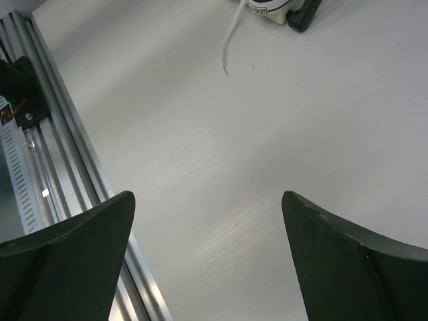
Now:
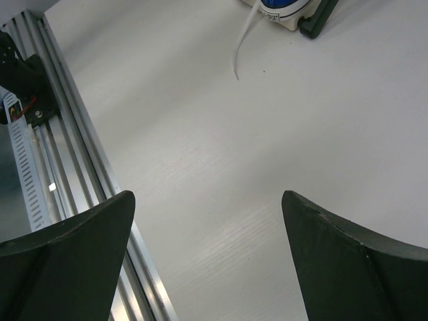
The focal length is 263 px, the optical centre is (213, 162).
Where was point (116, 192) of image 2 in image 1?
[109, 193]
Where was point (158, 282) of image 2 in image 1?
[152, 282]
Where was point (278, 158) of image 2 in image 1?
[269, 154]
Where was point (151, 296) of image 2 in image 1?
[145, 296]
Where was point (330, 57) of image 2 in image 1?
[320, 50]
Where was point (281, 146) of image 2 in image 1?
[272, 142]
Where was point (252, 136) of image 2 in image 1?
[242, 133]
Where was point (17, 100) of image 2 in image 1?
[7, 103]
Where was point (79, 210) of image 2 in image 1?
[72, 213]
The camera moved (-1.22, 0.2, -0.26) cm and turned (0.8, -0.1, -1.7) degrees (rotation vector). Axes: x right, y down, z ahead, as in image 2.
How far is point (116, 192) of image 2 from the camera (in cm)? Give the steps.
Same point in image 1: (109, 193)
Lens distortion: small
Corrected for the turn = (109, 193) rotated by (-0.8, 0.1, 1.7) degrees = (108, 194)
Parallax in x = 108 − 116 = -8 px, too small to triangulate
Estimated depth ≈ 41.2 cm
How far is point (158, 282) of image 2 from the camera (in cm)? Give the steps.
Same point in image 1: (152, 282)
Lens distortion: small
Corrected for the turn = (152, 282) rotated by (-0.8, 0.1, 1.7) degrees = (148, 285)
Parallax in x = 148 − 158 = -10 px
Pixels from centre = 148 − 213 = -65 px
Depth = (focal length × move right − pixels from centre × move ahead) / parallax = (263 × (-1.22) − (-65) × (-0.26)) / (-10) = (-320.86 − 16.9) / (-10) = -337.76 / (-10) = 33.8 cm
